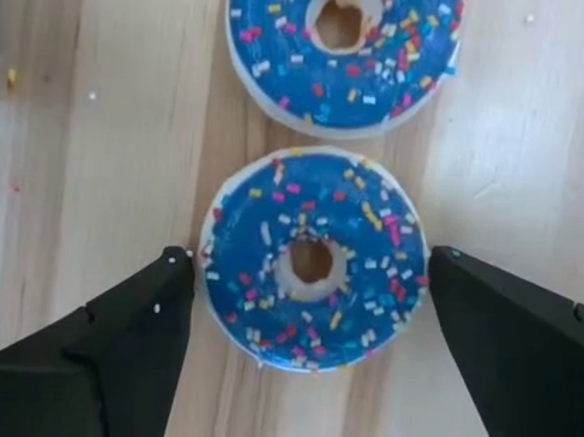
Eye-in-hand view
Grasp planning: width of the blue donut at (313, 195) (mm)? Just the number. 45
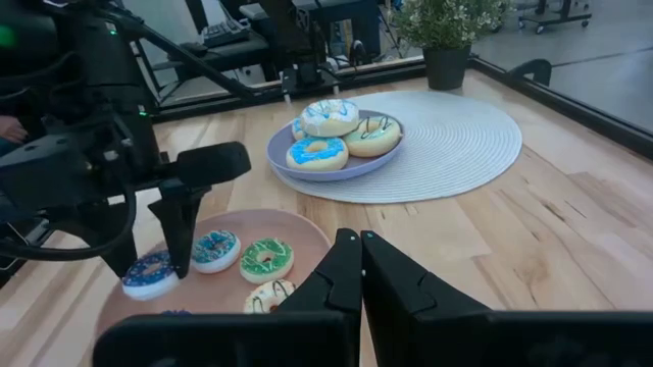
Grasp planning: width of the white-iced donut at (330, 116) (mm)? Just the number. 79
